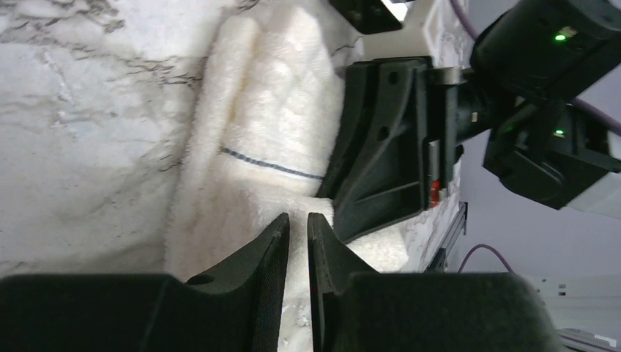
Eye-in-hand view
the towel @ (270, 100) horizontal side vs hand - Left.
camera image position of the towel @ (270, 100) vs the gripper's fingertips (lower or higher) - Higher.
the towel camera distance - 155 mm.
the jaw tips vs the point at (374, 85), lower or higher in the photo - Lower.
